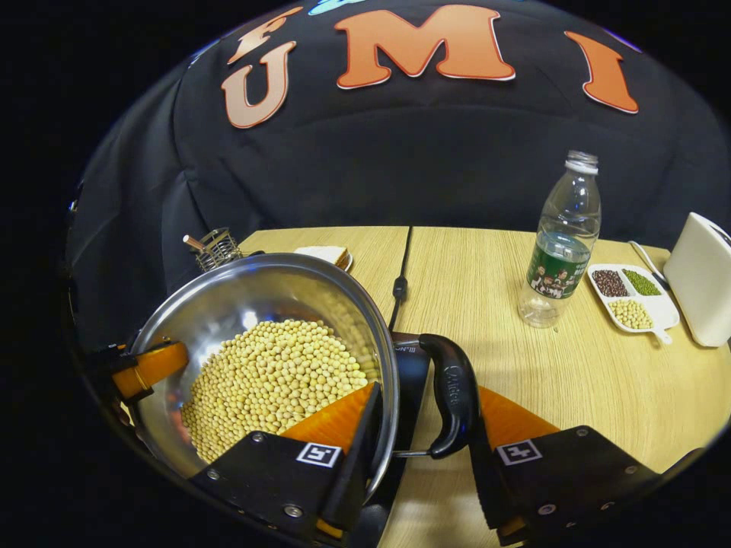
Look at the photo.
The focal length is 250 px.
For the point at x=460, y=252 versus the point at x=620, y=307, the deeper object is the point at x=460, y=252.
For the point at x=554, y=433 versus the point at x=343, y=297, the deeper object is the point at x=343, y=297.
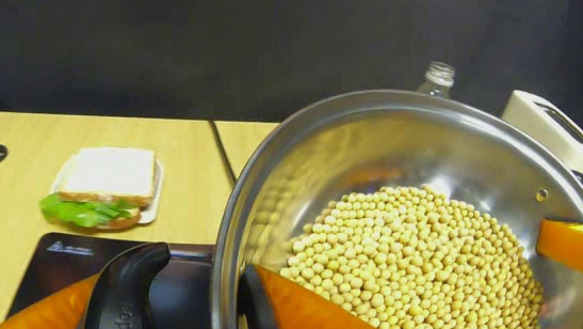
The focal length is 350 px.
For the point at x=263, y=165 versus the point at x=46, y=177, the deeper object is the point at x=46, y=177.
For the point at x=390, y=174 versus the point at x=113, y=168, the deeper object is the point at x=113, y=168.
